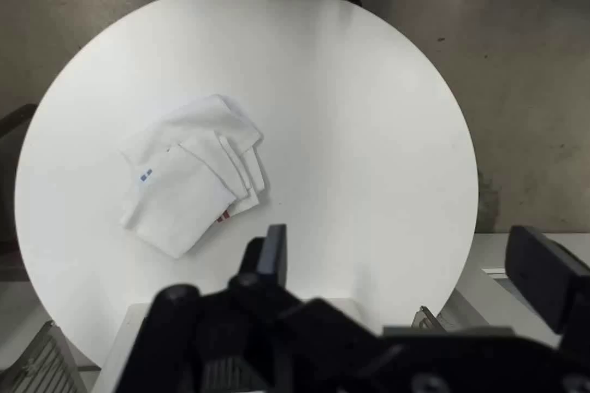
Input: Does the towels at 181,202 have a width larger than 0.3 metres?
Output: no
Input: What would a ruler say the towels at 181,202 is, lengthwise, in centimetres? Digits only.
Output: 29.1
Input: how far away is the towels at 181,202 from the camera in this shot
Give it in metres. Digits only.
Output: 0.706
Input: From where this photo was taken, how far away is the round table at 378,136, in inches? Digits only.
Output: 30.0
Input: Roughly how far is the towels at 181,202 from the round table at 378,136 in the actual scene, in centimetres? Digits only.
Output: 38.0
